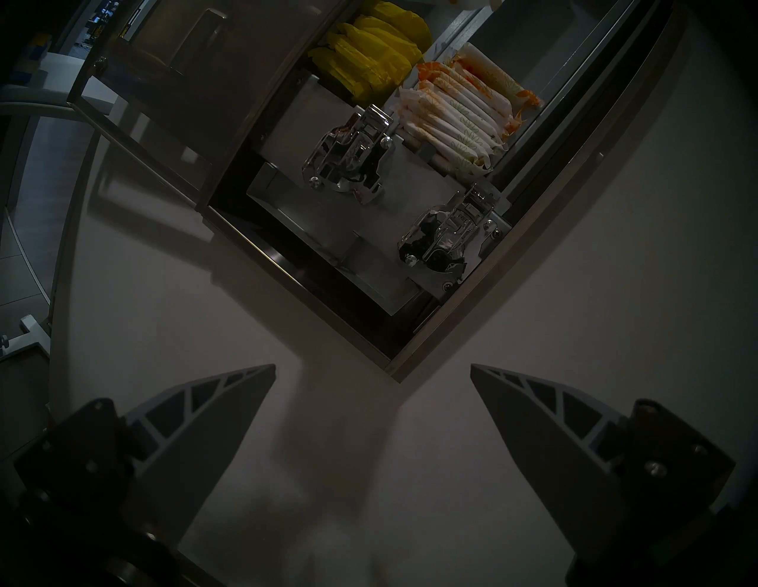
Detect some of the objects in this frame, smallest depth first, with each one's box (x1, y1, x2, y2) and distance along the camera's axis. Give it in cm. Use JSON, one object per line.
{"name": "white orange wrapped packet", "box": [452, 42, 544, 112], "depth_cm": 23.4}
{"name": "yellow wrapped packet", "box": [362, 0, 433, 52], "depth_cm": 24.6}
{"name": "yellow wrapped packet", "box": [362, 28, 423, 66], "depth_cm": 25.5}
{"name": "yellow wrapped packet", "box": [354, 14, 412, 42], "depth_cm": 25.7}
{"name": "yellow wrapped packet", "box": [338, 23, 411, 86], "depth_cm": 26.0}
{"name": "yellow wrapped packet", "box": [327, 32, 391, 94], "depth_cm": 26.3}
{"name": "silver metal latch mechanism", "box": [302, 104, 398, 204], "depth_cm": 26.9}
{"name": "silver metal latch mechanism", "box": [398, 181, 501, 276], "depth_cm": 27.1}
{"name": "yellow wrapped packet", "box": [307, 47, 371, 104], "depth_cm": 27.5}

